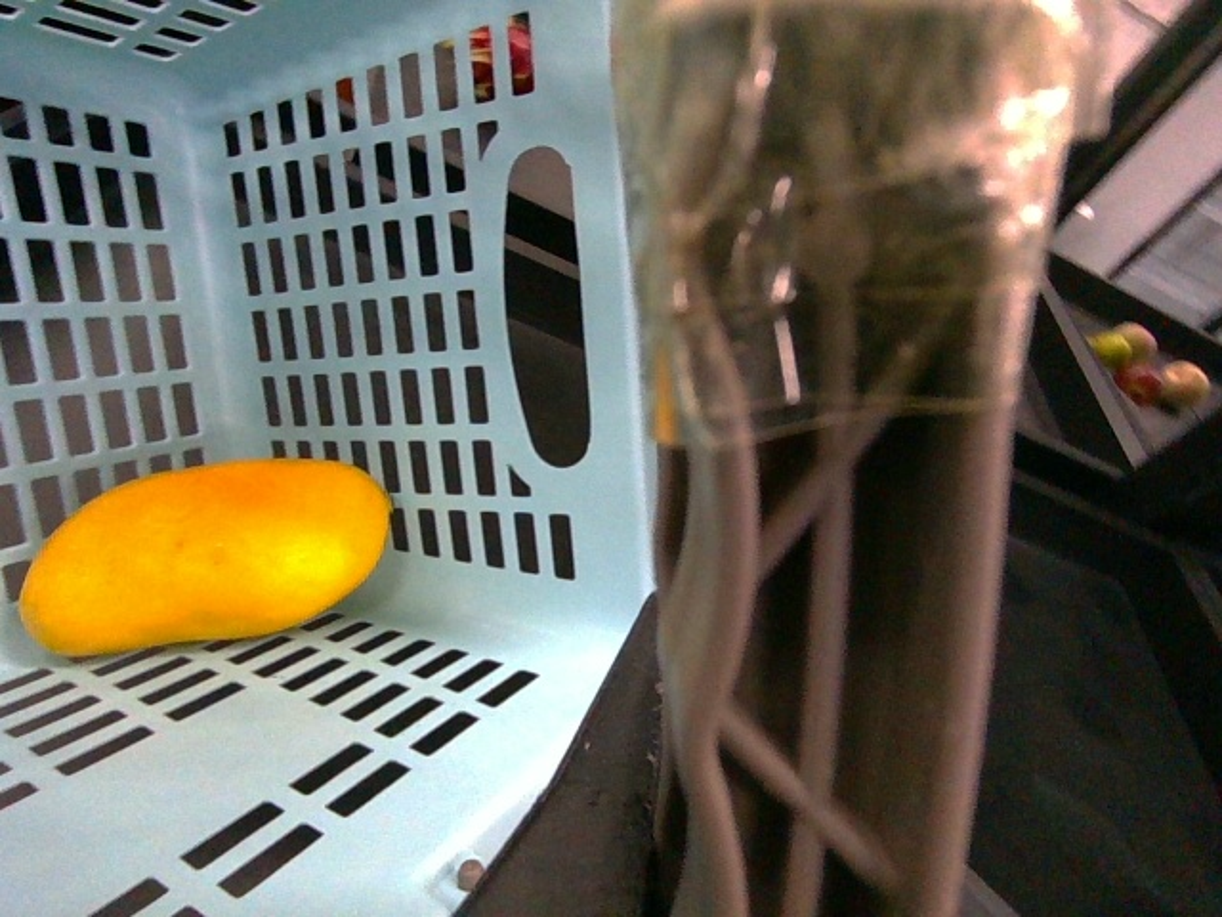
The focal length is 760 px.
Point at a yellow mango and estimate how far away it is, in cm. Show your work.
Pixel: (201, 554)
Edges: (194, 469), (214, 640)
Size in pixels = √((214 - 194)² + (640 - 469)²) = 172 px
Actual size ≈ 6.5 cm
Depth = focal length × actual size / size in pixels = 760 × 6.5 / 172 = 28.7 cm
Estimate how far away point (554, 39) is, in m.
0.23
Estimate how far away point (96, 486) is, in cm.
28.6
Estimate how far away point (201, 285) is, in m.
0.32
